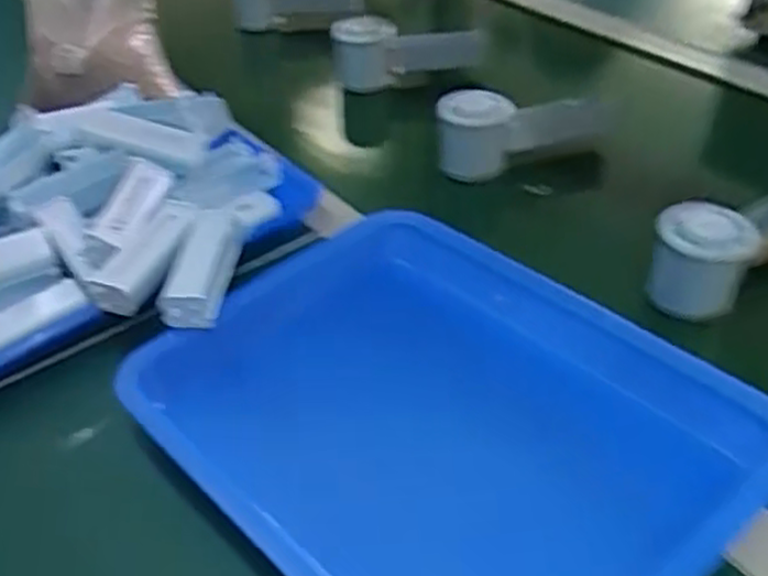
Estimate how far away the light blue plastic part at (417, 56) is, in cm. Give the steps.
Edge pixels: (332, 58), (486, 38)
Real size ≈ 15.9 cm
Apparent size = √((486 - 332)² + (58 - 38)²) = 155 px
Focal length ≈ 780 px
Distance = focal length · real size / apparent size = 780 · 15.9 / 155 = 80.0 cm
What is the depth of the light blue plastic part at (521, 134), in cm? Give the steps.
Edge pixels: (436, 128), (606, 128)
Real size ≈ 14.6 cm
Apparent size = 606 - 436 = 170 px
Distance = focal length · real size / apparent size = 780 · 14.6 / 170 = 67.0 cm
